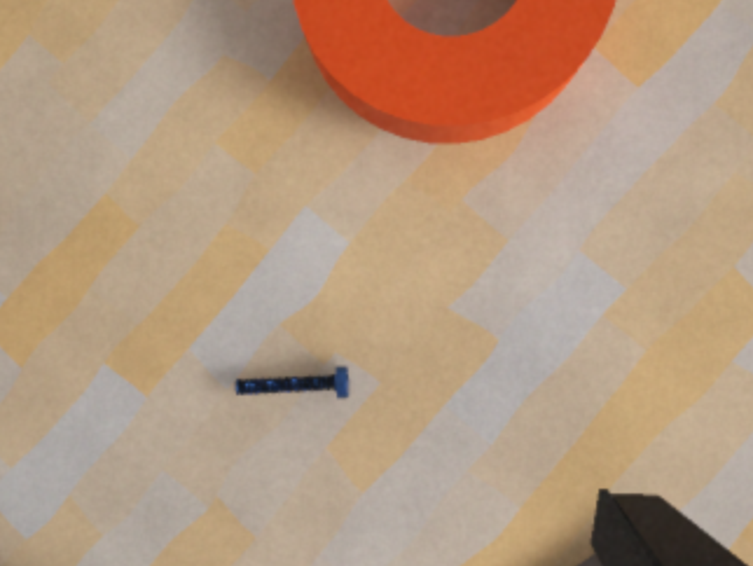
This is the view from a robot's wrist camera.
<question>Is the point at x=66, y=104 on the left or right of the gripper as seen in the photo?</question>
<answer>left</answer>
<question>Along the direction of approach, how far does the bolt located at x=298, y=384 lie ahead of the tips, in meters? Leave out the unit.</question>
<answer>0.071</answer>
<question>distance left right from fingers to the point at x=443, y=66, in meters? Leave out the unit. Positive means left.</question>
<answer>-0.040</answer>
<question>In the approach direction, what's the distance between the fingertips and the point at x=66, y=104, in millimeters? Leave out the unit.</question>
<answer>105</answer>
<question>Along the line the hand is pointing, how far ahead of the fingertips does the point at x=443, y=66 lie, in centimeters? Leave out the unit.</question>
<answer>7.9</answer>
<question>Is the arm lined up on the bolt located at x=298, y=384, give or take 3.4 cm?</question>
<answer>Yes.</answer>
